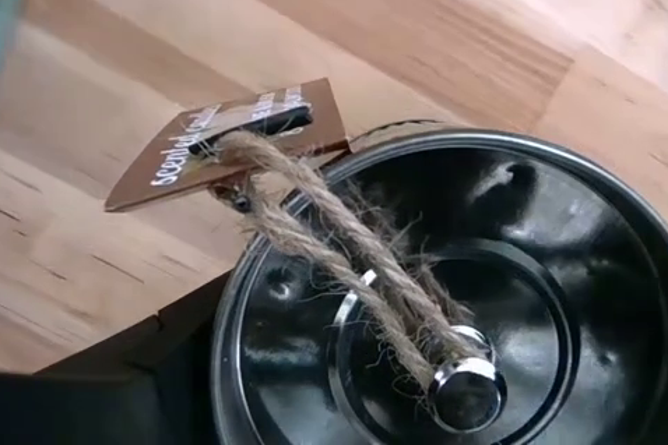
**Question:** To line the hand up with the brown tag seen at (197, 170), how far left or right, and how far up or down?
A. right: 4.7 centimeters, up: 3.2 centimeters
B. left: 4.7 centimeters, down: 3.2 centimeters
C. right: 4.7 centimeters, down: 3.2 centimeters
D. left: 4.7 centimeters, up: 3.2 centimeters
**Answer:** D

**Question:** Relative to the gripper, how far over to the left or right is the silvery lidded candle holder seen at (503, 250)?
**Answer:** Right: 0.8 centimeters

